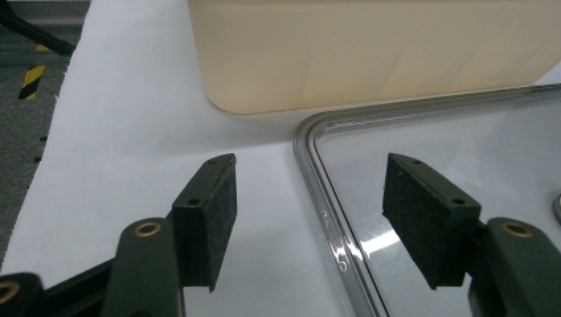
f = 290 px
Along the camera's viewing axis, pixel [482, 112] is 8 in out.
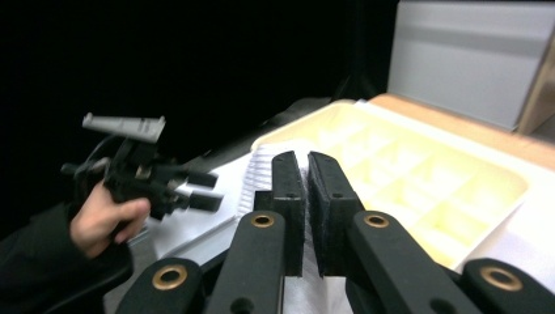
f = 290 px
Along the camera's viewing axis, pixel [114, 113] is 44 in out.
